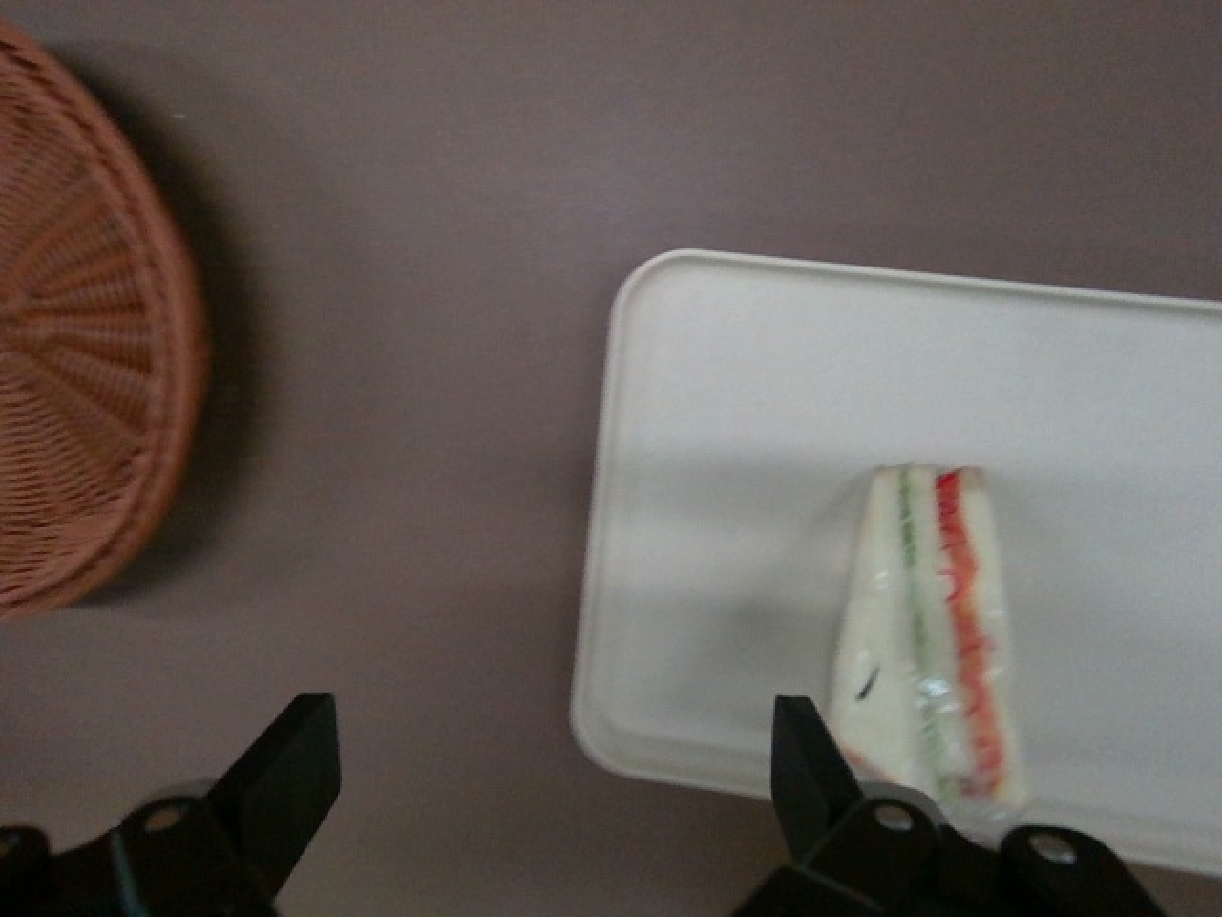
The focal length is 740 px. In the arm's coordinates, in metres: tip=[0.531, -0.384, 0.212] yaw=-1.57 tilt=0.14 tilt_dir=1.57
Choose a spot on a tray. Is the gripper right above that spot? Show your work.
Tray: at (764, 421)
Going straight down, the gripper lands at: (646, 506)
Error right in the image ≈ 0.056 m
Error up in the image ≈ 0.042 m
Image right, in the arm's axes = (cos(yaw), sin(yaw)) = (cos(-1.57), sin(-1.57)) = (0.001, -1.000)
Image up, in the arm's axes = (-sin(yaw), cos(yaw)) = (1.000, 0.001)
Move = error right * image right + error up * image up = 0.056 * (0.001, -1.000) + 0.042 * (1.000, 0.001) = (0.042, -0.056) m
New position = tip + move = (0.531, -0.384) + (0.042, -0.056) = (0.573, -0.440) m
Length of the move = sqrt(0.042^2 + (-0.056)^2) = 0.070 m
Lined up (within 0.02 m)? 0.070 >= 0.02, so no
